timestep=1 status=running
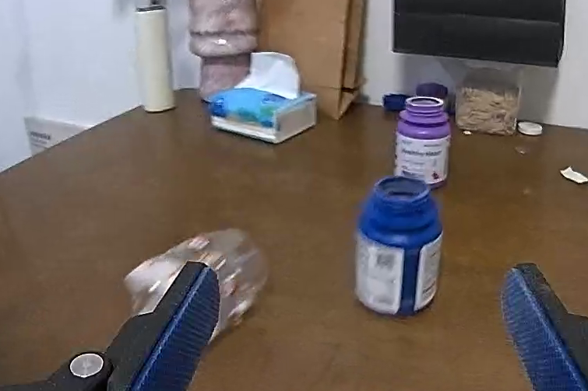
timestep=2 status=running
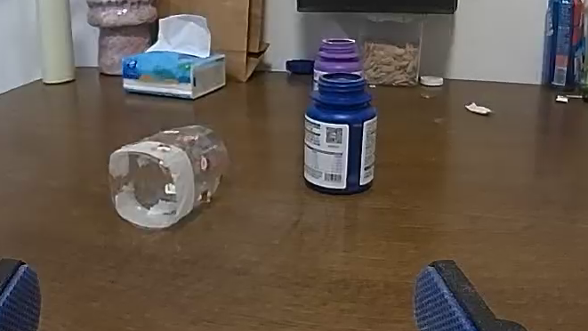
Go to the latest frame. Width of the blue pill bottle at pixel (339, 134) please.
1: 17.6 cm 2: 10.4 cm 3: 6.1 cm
3: 6.1 cm

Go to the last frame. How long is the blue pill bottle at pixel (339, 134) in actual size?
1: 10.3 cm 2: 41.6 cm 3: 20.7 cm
1: 10.3 cm

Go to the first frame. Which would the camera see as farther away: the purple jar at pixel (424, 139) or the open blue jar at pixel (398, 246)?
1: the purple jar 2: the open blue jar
1: the purple jar

